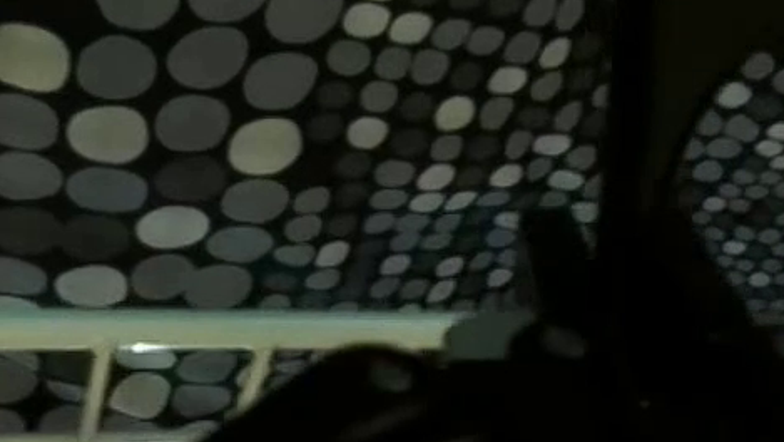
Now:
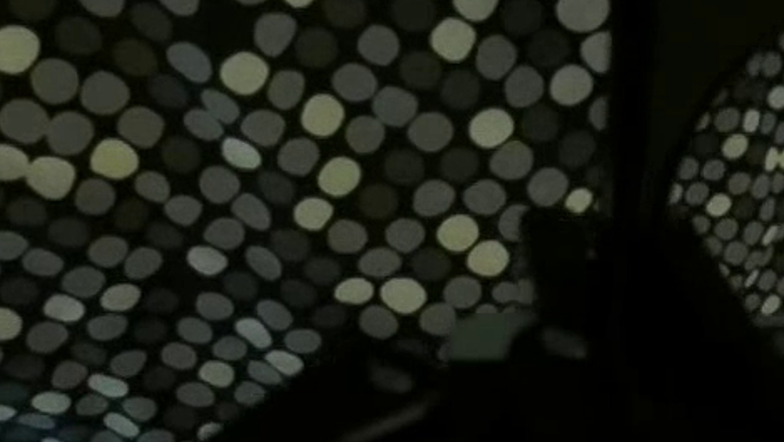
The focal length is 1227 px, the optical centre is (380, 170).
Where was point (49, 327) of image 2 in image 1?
[497, 102]
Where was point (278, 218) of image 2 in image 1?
out of view
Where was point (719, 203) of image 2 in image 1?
out of view
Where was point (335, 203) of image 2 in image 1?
out of view
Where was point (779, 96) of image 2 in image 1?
out of view
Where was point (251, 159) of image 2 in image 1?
out of view
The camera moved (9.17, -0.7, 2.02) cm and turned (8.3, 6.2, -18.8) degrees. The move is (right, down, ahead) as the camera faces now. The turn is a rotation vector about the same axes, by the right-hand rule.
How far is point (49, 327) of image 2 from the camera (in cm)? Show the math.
In image 1: (497, 102)
Lens distortion: small
Corrected for the turn = (497, 102) rotated by (-8.3, -6.2, 18.8) degrees = (353, 297)
Shift in x = 353 − 49 = 304 px
Pixels from centre = 353 − 380 = -27 px
Depth = (focal length × move right − pixels from centre × move ahead) ÷ shift = (1227 × 9.17 − (-27) × 2.02) ÷ 304 = (11251.59 − (-54.54)) ÷ 304 = 11306.13 ÷ 304 = 37.2 cm
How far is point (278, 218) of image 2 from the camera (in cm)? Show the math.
In image 1: out of view, so can't triangulate
Estimated depth ≈ 35.3 cm
